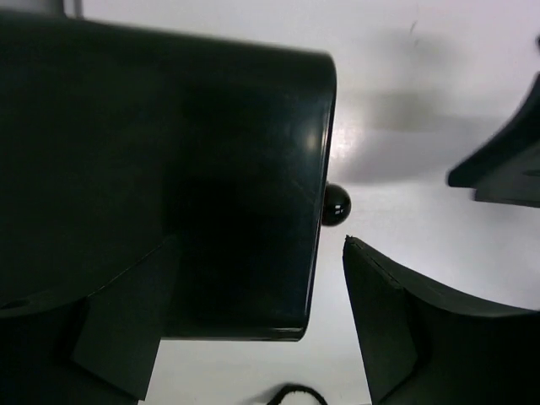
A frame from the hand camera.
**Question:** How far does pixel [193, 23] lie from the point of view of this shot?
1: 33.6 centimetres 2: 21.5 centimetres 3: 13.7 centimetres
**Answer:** 1

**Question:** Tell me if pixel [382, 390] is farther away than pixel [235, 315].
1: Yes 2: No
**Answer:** 2

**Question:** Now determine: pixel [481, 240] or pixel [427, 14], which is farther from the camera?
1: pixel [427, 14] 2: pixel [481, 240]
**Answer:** 2

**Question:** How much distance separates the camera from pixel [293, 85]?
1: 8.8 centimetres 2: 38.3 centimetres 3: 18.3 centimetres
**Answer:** 3

